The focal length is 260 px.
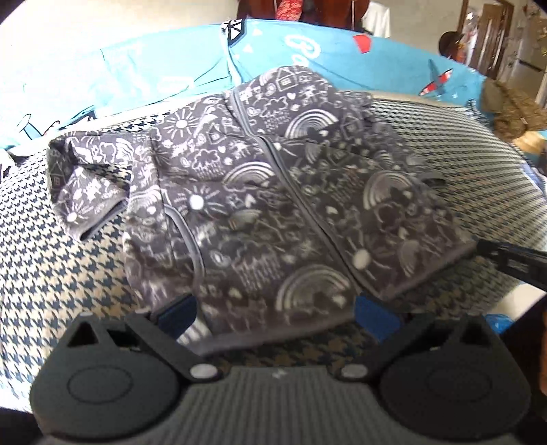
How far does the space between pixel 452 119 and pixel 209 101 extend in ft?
2.19

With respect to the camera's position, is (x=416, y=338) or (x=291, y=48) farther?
(x=291, y=48)

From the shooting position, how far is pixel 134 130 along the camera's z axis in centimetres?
39.5

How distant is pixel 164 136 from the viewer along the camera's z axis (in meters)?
0.34

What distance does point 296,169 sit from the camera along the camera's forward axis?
1.005 ft

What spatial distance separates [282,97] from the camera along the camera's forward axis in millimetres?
346

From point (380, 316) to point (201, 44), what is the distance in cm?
57.4

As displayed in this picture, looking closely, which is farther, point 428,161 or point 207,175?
point 428,161

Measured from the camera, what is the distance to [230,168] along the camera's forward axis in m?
0.31

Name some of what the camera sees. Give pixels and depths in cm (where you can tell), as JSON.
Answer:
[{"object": "dark grey fleece jacket", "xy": [273, 191], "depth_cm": 28.7}, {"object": "houndstooth cover", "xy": [51, 274]}]

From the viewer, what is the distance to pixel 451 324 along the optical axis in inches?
2.89

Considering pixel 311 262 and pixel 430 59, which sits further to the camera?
pixel 430 59

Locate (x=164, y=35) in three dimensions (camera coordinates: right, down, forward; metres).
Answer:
(-0.243, -0.429, 0.375)

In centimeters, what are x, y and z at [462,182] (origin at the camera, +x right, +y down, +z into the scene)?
(34.1, -10.0, 37.6)

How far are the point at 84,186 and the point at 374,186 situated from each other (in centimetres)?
38.6

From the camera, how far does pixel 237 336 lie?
0.19 metres

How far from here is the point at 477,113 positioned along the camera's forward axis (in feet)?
2.11

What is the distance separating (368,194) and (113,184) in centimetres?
33.4
